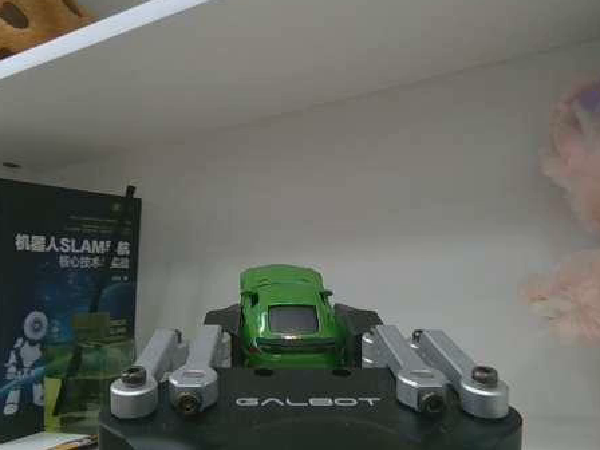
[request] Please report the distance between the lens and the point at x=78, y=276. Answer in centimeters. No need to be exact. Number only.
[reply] 58
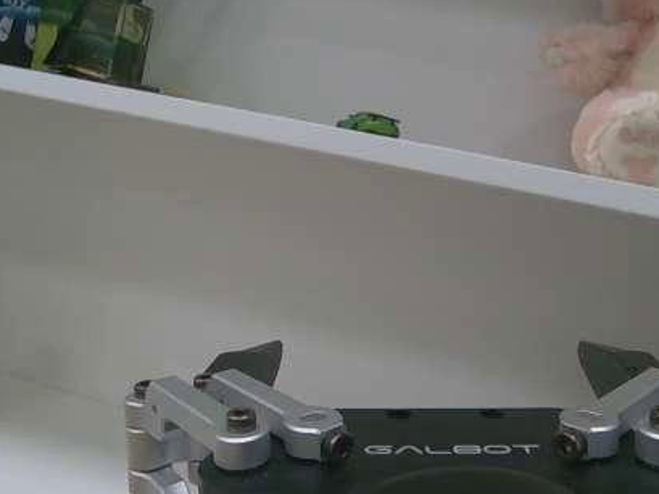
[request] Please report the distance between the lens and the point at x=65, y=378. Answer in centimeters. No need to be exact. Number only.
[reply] 79
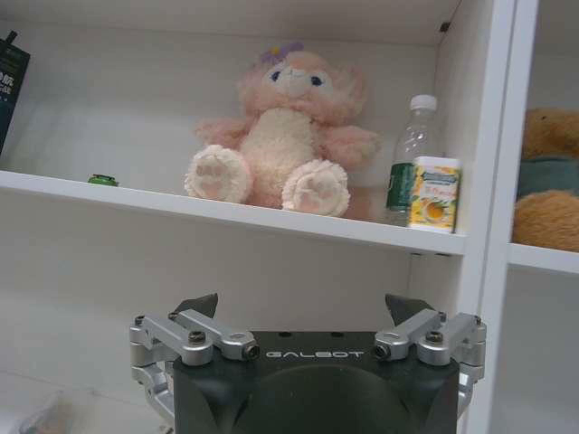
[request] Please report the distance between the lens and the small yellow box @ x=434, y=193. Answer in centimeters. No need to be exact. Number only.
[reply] 36
